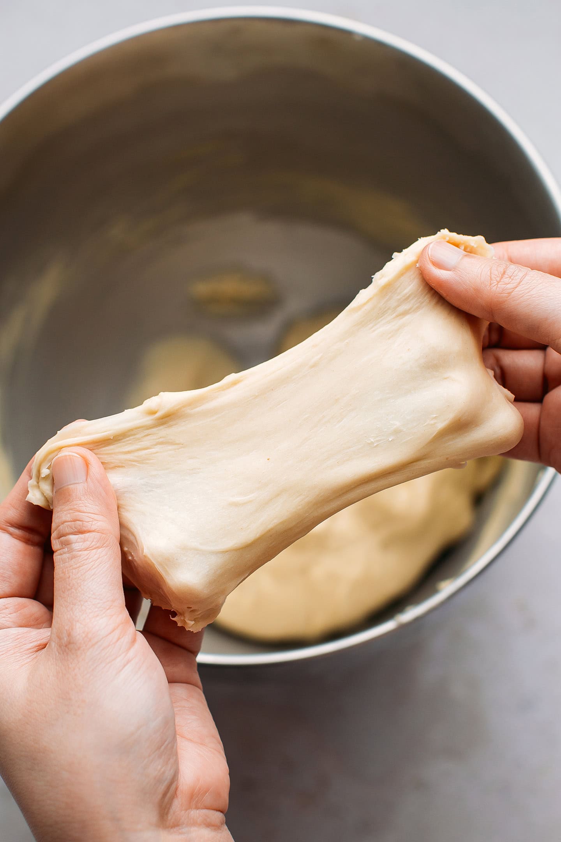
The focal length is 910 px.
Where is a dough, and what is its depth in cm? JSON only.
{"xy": [293, 437], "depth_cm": 28.6}
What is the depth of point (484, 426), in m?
0.292
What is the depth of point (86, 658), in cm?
26.4
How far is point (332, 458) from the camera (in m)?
0.286
